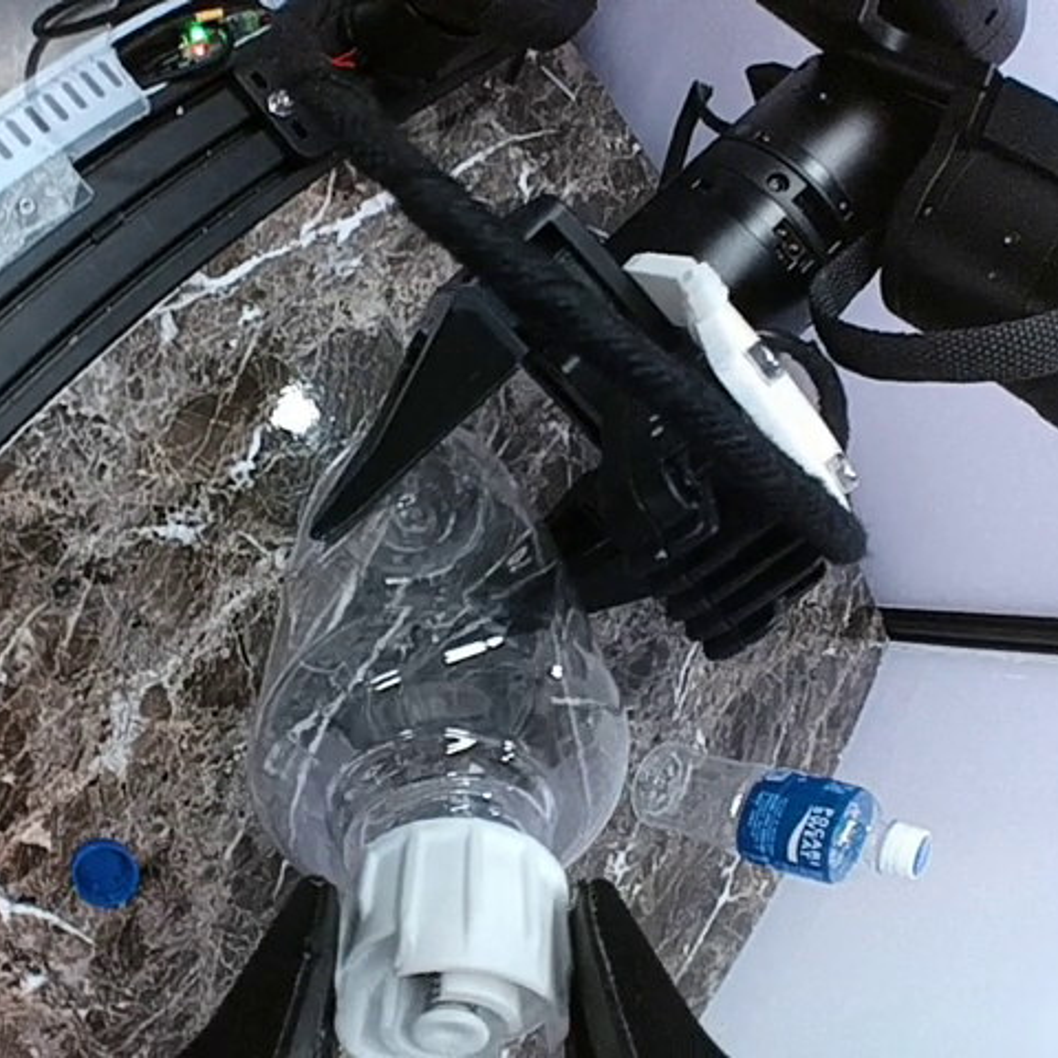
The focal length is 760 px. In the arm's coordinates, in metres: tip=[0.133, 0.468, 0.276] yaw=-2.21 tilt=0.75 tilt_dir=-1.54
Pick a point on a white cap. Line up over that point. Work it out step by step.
White cap: at (457, 948)
Going straight down, the gripper lands at: (455, 912)
Gap right in the picture ≈ -0.012 m
Gap up in the picture ≈ 0.006 m, after correcting for the viewing angle (in raw pixels, the point is below the landing spot)
Picture right, in the arm's axes = (cos(yaw), sin(yaw)) = (cos(-2.21), sin(-2.21)) = (-0.597, -0.803)
Picture up, in the arm's axes = (-sin(yaw), cos(yaw)) = (0.803, -0.597)
Move = gap right · picture right + gap up · picture up = -0.012 · (-0.597, -0.803) + 0.006 · (0.803, -0.597) = (0.012, 0.006) m
Goal = tip + move = (0.133, 0.468) + (0.012, 0.006) = (0.145, 0.474) m
Length of the move = √(0.012² + 0.006²) = 0.013 m
Lined up to begin with (within 0.02 m)? 0.013 < 0.02, so yes
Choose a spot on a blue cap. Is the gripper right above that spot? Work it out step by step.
Blue cap: at (104, 865)
Going straight down, the gripper lands at: (455, 912)
Gap right in the picture ≈ -0.011 m
Gap up in the picture ≈ -0.103 m, after correcting for the viewing angle (in raw pixels, the point is above the landing spot)
Picture right, in the arm's axes = (cos(yaw), sin(yaw)) = (cos(-2.21), sin(-2.21)) = (-0.597, -0.803)
Picture up, in the arm's axes = (-sin(yaw), cos(yaw)) = (0.803, -0.597)
Move = gap right · picture right + gap up · picture up = -0.011 · (-0.597, -0.803) + (-0.103) · (0.803, -0.597) = (-0.076, 0.070) m
Goal = tip + move = (0.133, 0.468) + (-0.076, 0.070) = (0.057, 0.538) m
Length of the move = √((-0.076)² + 0.070²) = 0.103 m
Lined up (within 0.02 m)? 0.103 ≥ 0.02, so no
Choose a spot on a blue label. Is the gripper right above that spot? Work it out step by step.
Blue label: at (805, 825)
Going straight down, the gripper lands at: (455, 912)
Gap right in the picture ≈ 0.332 m
Gap up in the picture ≈ -0.122 m, after correcting for the viewing angle (in raw pixels, the point is above the landing spot)
Picture right, in the arm's axes = (cos(yaw), sin(yaw)) = (cos(-2.21), sin(-2.21)) = (-0.597, -0.803)
Picture up, in the arm's axes = (-sin(yaw), cos(yaw)) = (0.803, -0.597)
Move = gap right · picture right + gap up · picture up = 0.332 · (-0.597, -0.803) + (-0.122) · (0.803, -0.597) = (-0.296, -0.194) m
Goal = tip + move = (0.133, 0.468) + (-0.296, -0.194) = (-0.163, 0.274) m
Length of the move = √((-0.296)² + (-0.194)²) = 0.354 m
Lined up (within 0.02 m)? 0.354 ≥ 0.02, so no
